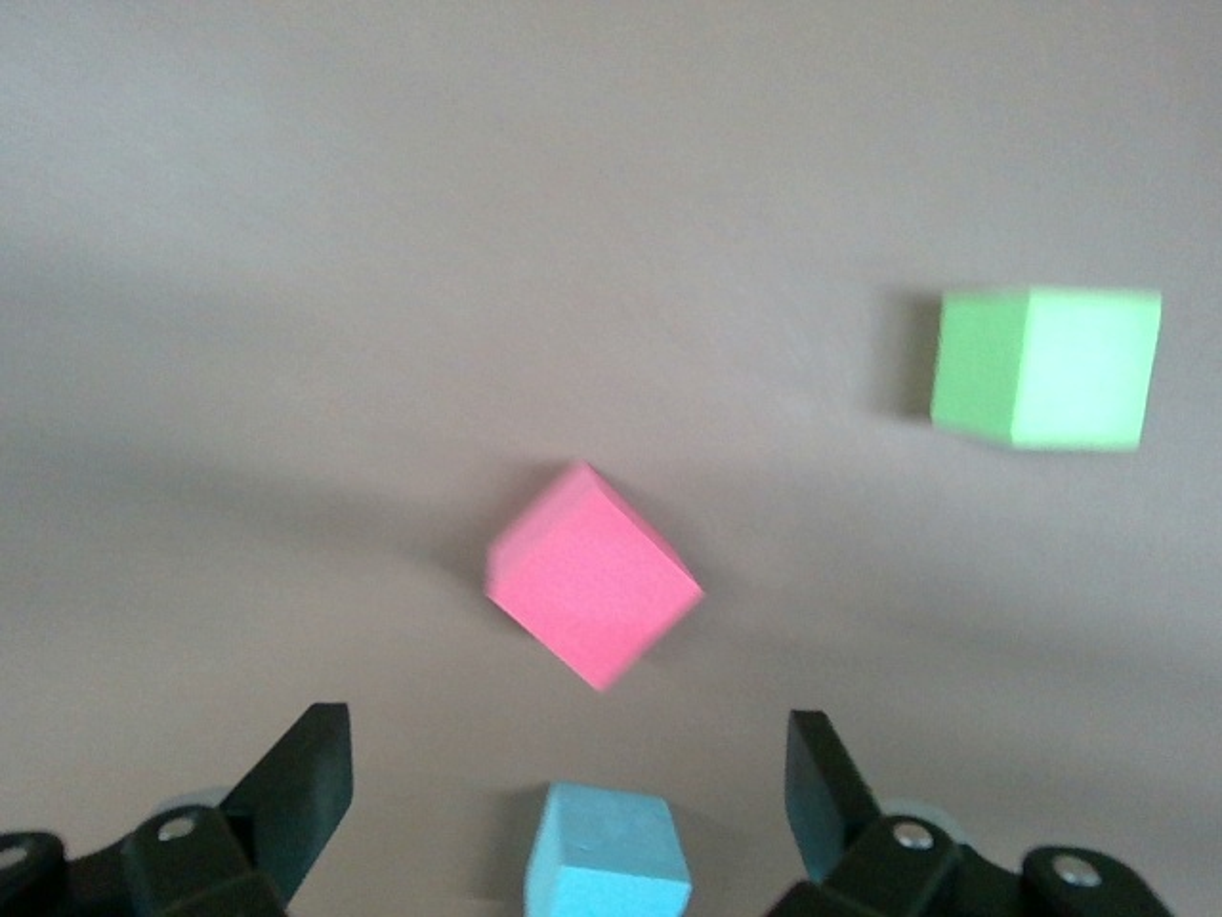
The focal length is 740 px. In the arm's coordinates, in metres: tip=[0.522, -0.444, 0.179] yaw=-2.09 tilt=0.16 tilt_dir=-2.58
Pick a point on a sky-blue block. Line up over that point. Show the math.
Sky-blue block: at (608, 854)
Where the gripper would land: (544, 576)
Error right in the picture ≈ 0.024 m
Error up in the picture ≈ -0.135 m
Picture right, in the arm's axes = (cos(yaw), sin(yaw)) = (cos(-2.09), sin(-2.09)) = (-0.496, -0.868)
Picture up, in the arm's axes = (-sin(yaw), cos(yaw)) = (0.868, -0.496)
Move = error right × picture right + error up × picture up = 0.024 × (-0.496, -0.868) + (-0.135) × (0.868, -0.496) = (-0.129, 0.046) m
Target = tip + move = (0.522, -0.444) + (-0.129, 0.046) = (0.393, -0.398) m
Length of the move = √((-0.129)² + 0.046²) = 0.137 m
Already lined up (within 0.02 m)? 0.137 ≥ 0.02, so no
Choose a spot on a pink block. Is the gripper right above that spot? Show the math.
Pink block: at (583, 572)
Where the gripper would land: (544, 576)
Error right in the picture ≈ 0.015 m
Error up in the picture ≈ 0.002 m
Picture right, in the arm's axes = (cos(yaw), sin(yaw)) = (cos(-2.09), sin(-2.09)) = (-0.496, -0.868)
Picture up, in the arm's axes = (-sin(yaw), cos(yaw)) = (0.868, -0.496)
Move = error right × picture right + error up × picture up = 0.015 × (-0.496, -0.868) + 0.002 × (0.868, -0.496) = (-0.006, -0.014) m
Target = tip + move = (0.522, -0.444) + (-0.006, -0.014) = (0.516, -0.458) m
Length of the move = √((-0.006)² + (-0.014)²) = 0.015 m
Lined up (within 0.02 m)? 0.015 < 0.02, so yes
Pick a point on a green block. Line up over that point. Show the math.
Green block: at (1045, 367)
Where the gripper would land: (544, 576)
Error right in the picture ≈ 0.205 m
Error up in the picture ≈ 0.076 m
Picture right, in the arm's axes = (cos(yaw), sin(yaw)) = (cos(-2.09), sin(-2.09)) = (-0.496, -0.868)
Picture up, in the arm's axes = (-sin(yaw), cos(yaw)) = (0.868, -0.496)
Move = error right × picture right + error up × picture up = 0.205 × (-0.496, -0.868) + 0.076 × (0.868, -0.496) = (-0.036, -0.216) m
Target = tip + move = (0.522, -0.444) + (-0.036, -0.216) = (0.486, -0.660) m
Length of the move = √((-0.036)² + (-0.216)²) = 0.219 m
Already lined up (within 0.02 m)? 0.219 ≥ 0.02, so no
